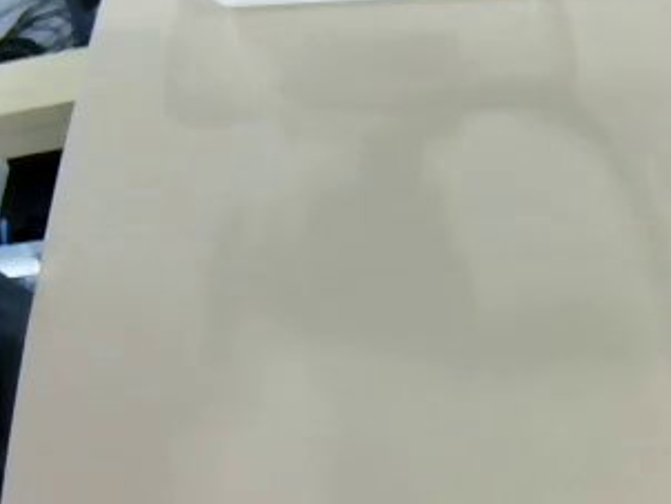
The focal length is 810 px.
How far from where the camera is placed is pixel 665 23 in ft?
2.133

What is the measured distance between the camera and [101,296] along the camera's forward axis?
22.19 inches

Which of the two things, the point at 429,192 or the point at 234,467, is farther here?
the point at 429,192

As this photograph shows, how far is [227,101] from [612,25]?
331mm

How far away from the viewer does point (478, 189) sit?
1.894 feet

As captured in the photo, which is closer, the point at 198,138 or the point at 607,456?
the point at 607,456

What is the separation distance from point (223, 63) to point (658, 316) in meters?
0.402

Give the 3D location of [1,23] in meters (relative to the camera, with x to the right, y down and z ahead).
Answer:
(-0.941, -0.666, 2.106)

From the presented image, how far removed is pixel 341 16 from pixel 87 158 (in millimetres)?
246

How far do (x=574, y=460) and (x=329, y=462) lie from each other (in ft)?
0.497

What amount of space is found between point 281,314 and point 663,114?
1.107 ft

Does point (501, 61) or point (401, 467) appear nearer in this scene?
point (401, 467)

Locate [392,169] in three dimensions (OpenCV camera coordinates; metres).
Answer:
(0.042, -0.061, 0.594)

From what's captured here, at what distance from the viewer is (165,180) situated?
610 millimetres

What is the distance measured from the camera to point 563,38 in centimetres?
64.8

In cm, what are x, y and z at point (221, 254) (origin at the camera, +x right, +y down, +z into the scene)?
(-8.1, 0.1, 57.0)

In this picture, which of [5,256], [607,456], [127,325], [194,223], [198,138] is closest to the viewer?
[607,456]

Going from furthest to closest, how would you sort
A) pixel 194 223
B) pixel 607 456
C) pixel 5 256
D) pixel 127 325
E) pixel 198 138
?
pixel 5 256 → pixel 198 138 → pixel 194 223 → pixel 127 325 → pixel 607 456

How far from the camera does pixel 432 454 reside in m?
0.481

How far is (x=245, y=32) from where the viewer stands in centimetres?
68.5

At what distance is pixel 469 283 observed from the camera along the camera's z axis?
1.769 ft

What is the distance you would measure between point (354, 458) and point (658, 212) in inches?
11.08

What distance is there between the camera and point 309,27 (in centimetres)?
68.0
